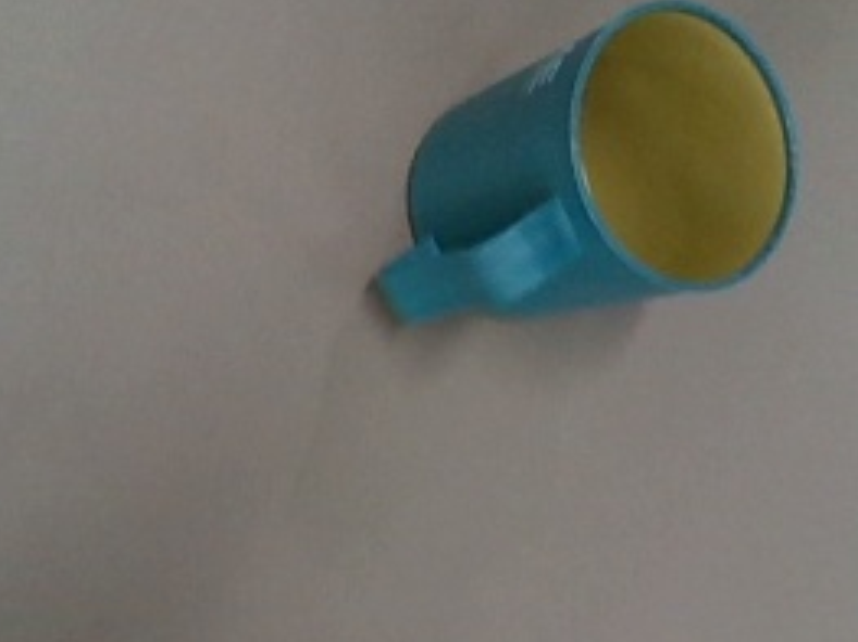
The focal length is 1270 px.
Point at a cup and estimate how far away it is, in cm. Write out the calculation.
Position in the image: (624, 171)
Edge pixels: (409, 184), (793, 130)
Apparent size = √((793 - 409)² + (184 - 130)²) = 388 px
True size ≈ 11.5 cm
Depth = focal length · true size / apparent size = 1270 · 11.5 / 388 = 37.6 cm
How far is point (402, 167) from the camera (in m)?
0.407
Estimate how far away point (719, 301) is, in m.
0.472
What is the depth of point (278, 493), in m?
0.382
